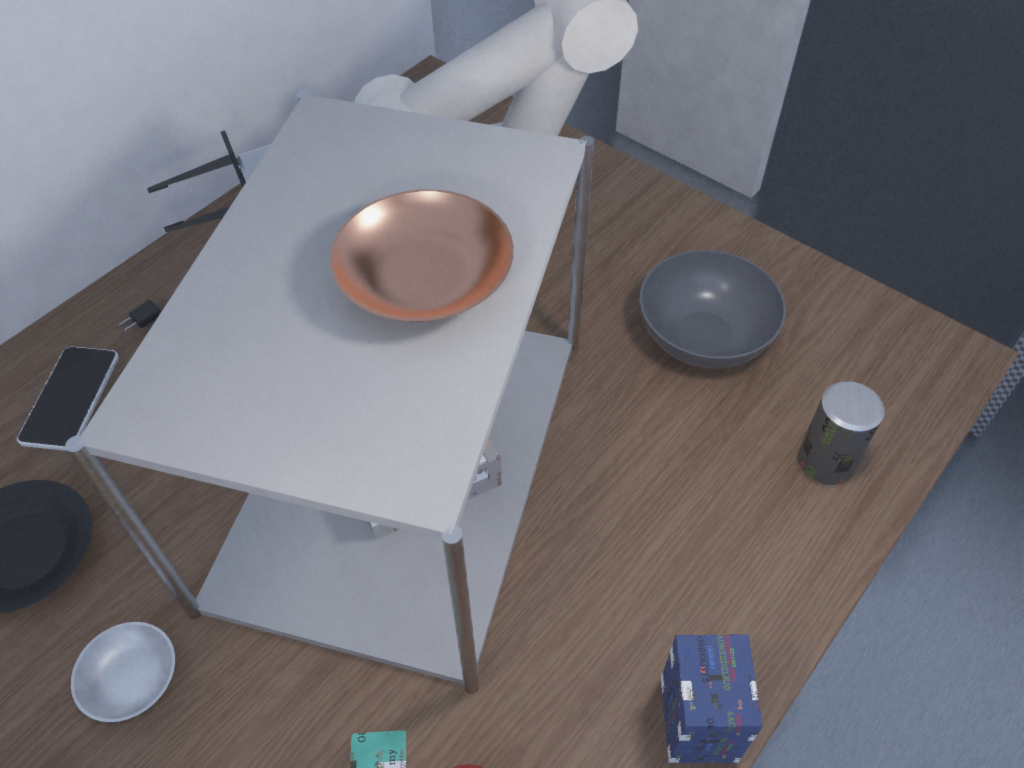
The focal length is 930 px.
Euclidean distance the box at (710, 699) to the charger at (142, 315): 864 millimetres.
camera-to-spot at pixel (44, 514) distance: 1067 millimetres.
the box at (710, 699) depth from viewpoint: 821 millimetres.
3D distance between the bowl at (122, 672) and the spot at pixel (44, 514): 229 millimetres.
the charger at (142, 315) z-depth: 1231 millimetres.
point-to-point distance the spot at pixel (18, 488)–the spot at pixel (338, 561): 389 millimetres.
est. distance the spot at pixel (370, 368) to the spot at pixel (68, 566): 488 millimetres.
Distance (the spot at pixel (761, 618), the spot at pixel (987, 384)): 454 millimetres.
